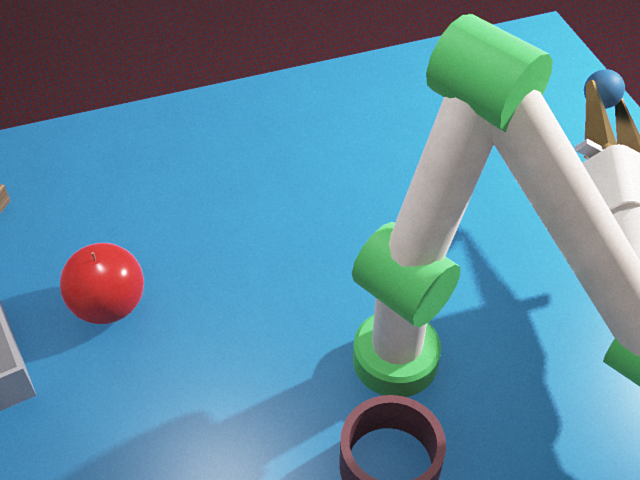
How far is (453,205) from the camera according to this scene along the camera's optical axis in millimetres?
684

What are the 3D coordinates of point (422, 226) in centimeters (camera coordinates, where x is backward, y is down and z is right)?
(-69.5, -1.1, 8.2)

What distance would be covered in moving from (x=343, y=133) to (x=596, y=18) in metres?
1.421

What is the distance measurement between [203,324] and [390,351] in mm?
204

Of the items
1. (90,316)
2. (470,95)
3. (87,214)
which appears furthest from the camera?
(87,214)

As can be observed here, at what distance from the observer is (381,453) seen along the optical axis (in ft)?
2.600

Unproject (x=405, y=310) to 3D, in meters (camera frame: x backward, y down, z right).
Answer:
(-0.719, 0.059, 0.071)

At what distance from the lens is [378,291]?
28.84 inches

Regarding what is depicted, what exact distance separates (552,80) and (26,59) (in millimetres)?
1445

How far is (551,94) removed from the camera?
3.662 ft

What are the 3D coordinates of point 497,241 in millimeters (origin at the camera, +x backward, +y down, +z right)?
(-956, 2, 196)

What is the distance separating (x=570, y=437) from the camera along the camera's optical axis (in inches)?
31.61

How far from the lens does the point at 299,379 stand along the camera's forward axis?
0.843m

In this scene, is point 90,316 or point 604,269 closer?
point 604,269

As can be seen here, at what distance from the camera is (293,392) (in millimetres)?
834

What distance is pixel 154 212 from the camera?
3.229 feet

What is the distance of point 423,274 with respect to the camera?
709mm

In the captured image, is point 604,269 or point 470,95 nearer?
point 470,95

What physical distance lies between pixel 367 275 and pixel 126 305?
0.261 metres

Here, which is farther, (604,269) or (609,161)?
(609,161)

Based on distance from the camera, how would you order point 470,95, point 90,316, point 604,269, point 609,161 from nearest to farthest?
point 470,95
point 604,269
point 609,161
point 90,316

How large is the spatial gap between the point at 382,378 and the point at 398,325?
69 mm

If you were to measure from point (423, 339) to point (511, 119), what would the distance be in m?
0.253
